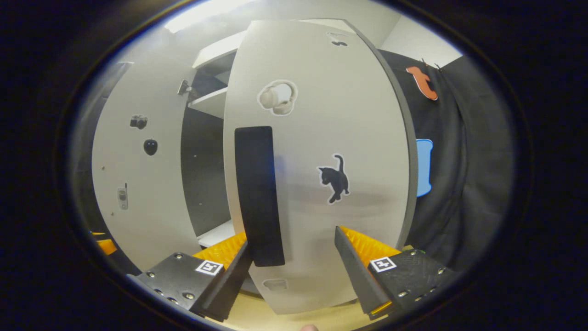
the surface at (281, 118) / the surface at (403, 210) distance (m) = 0.215
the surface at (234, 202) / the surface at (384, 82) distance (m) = 0.281
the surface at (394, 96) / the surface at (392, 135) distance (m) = 0.077
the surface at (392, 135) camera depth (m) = 0.158
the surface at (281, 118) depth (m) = 0.150
